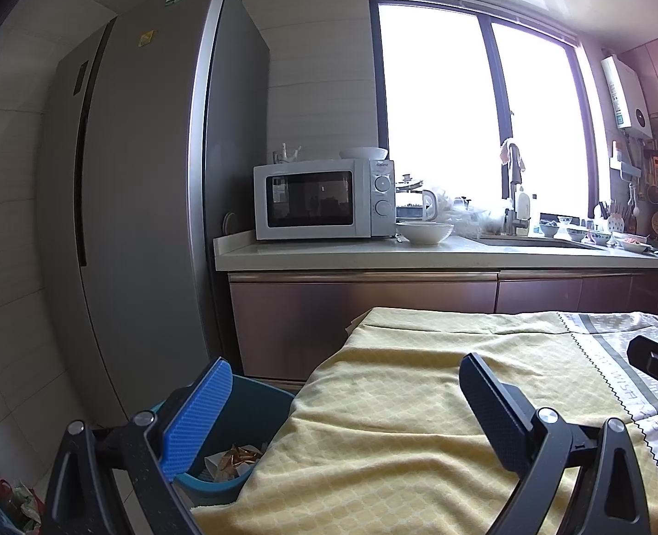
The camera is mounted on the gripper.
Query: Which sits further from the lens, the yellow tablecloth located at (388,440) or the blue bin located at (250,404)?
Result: The blue bin.
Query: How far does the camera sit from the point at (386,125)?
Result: 122.5 centimetres.
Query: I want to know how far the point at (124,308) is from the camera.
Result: 67.9 centimetres.
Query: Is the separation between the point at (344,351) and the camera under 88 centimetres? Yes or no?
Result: Yes.
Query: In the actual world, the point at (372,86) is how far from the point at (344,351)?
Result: 122.3 centimetres.
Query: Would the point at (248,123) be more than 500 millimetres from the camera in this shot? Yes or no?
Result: Yes.
